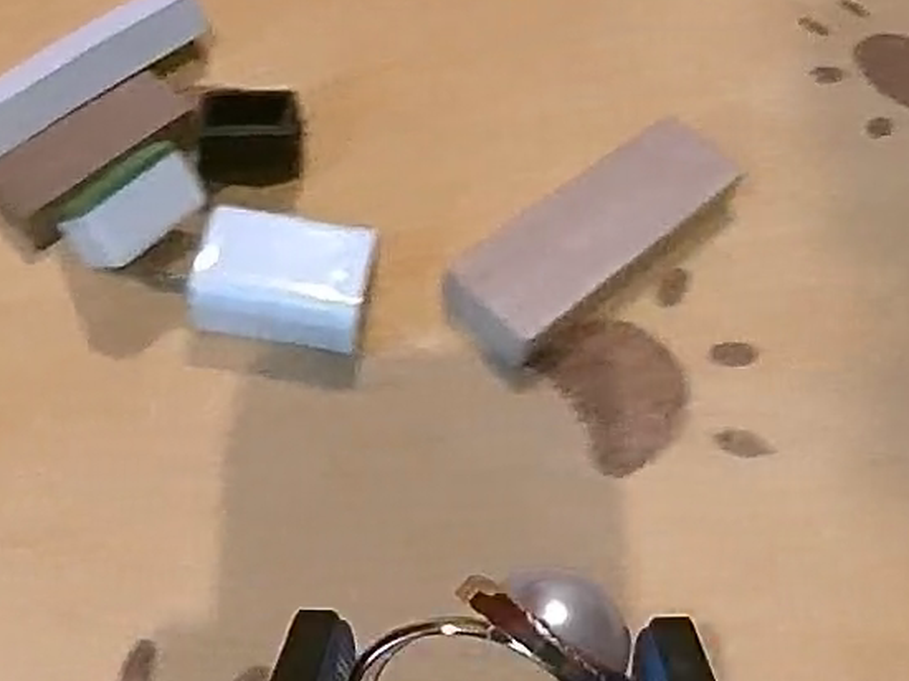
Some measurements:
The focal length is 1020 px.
### Suppose the image is mirrored across its horizontal midline. Is the white cube near (268, 276) then left or right of centre?
left

### Would someone who claims the white cube near (268, 276) lies right of the image centre be mistaken?
yes

